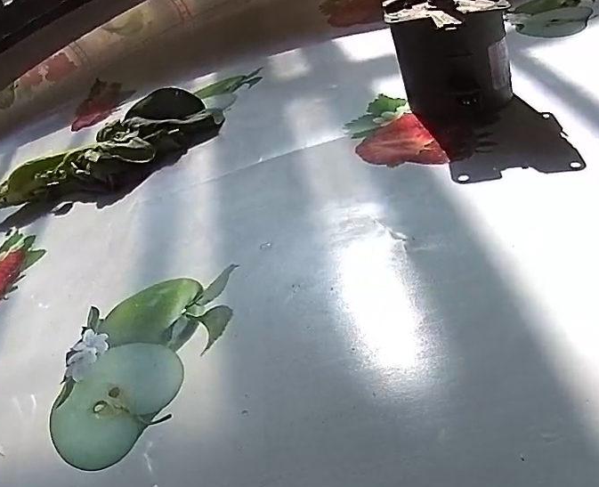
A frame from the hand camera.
Give me the depth of the point at (66, 292).
(a) 260mm (b) 978mm (c) 504mm (d) 134mm
a
Measured from the camera, is the point at (351, 237) farther than the point at (83, 17)?
(a) Yes (b) No
b
distance from camera to the point at (50, 69)?
(a) 1007mm (b) 553mm
b
How far away from the viewer does the point at (494, 427) sit?
(a) 66mm (b) 522mm (c) 262mm (d) 131mm
d
How far does the point at (83, 17) sit from the point at (50, 69)?
(a) 333mm (b) 647mm (c) 1257mm (d) 171mm
b
